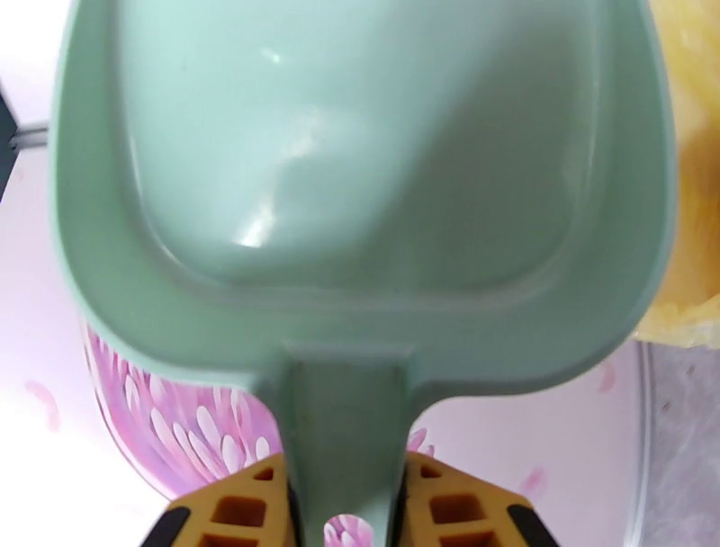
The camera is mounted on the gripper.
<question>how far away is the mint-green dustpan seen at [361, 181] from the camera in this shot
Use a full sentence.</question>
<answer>The mint-green dustpan seen at [361, 181] appears at a camera distance of 8.6 centimeters.</answer>
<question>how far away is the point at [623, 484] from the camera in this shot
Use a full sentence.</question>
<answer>The point at [623, 484] appears at a camera distance of 35.8 centimeters.</answer>
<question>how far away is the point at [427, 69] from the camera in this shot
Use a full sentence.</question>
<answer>The point at [427, 69] appears at a camera distance of 7.6 centimeters.</answer>
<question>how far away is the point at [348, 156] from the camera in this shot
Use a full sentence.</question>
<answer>The point at [348, 156] appears at a camera distance of 8.5 centimeters.</answer>
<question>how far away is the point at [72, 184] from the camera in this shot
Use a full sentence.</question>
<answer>The point at [72, 184] appears at a camera distance of 7.1 centimeters.</answer>
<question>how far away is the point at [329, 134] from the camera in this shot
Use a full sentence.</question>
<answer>The point at [329, 134] appears at a camera distance of 8.4 centimeters.</answer>
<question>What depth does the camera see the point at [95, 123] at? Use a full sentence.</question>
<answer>The point at [95, 123] lies at roughly 7.6 centimeters from the camera.</answer>
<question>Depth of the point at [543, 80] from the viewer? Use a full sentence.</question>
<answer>The distance between the lens and the point at [543, 80] is 7.1 centimeters.</answer>
